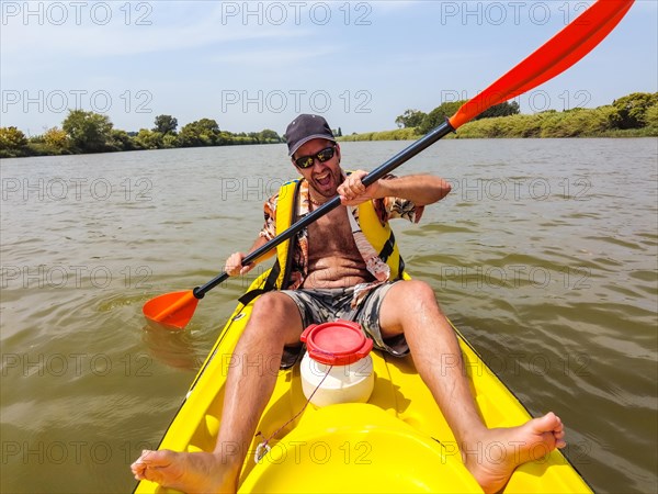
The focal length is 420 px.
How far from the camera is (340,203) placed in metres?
2.30

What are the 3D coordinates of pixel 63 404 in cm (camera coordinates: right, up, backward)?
(-172, -102, -274)

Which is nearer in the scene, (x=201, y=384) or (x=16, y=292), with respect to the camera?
(x=201, y=384)

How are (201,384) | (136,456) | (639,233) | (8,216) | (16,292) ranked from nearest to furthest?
(201,384) < (136,456) < (16,292) < (639,233) < (8,216)

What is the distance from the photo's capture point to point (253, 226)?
7.10 meters

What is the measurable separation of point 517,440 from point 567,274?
11.4 ft

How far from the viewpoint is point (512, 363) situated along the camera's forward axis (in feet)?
9.69

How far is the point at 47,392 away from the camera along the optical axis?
2863mm

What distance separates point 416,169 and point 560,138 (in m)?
20.2

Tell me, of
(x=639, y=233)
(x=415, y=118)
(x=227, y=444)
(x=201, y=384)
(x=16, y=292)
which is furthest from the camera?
(x=415, y=118)

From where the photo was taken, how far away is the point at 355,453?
52.8 inches

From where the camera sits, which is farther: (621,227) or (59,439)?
(621,227)

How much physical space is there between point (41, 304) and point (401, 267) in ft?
11.9

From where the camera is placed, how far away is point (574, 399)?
8.43 feet

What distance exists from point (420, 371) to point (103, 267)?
4755mm

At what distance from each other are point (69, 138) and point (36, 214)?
29904 millimetres

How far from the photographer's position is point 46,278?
487 cm

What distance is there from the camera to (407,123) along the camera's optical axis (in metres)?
57.1

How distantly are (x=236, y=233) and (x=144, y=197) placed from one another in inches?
195

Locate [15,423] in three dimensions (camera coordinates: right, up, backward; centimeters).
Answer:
(-190, -107, -256)

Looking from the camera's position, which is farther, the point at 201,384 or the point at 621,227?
the point at 621,227

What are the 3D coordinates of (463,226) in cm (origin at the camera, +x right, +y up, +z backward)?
(203, 31, -638)

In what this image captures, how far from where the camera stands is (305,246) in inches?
99.9
